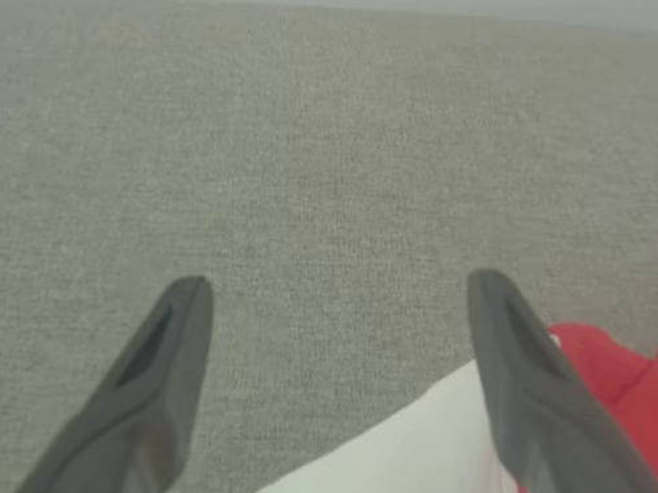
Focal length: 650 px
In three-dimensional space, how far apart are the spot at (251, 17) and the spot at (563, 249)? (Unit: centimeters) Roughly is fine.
22 cm
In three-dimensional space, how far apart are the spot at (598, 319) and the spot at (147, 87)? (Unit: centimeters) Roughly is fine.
21 cm
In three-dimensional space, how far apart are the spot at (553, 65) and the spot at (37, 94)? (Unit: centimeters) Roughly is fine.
25 cm
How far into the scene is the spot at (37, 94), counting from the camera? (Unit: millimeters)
285 mm
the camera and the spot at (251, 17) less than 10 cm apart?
no
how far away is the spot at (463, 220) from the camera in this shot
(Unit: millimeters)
235 mm
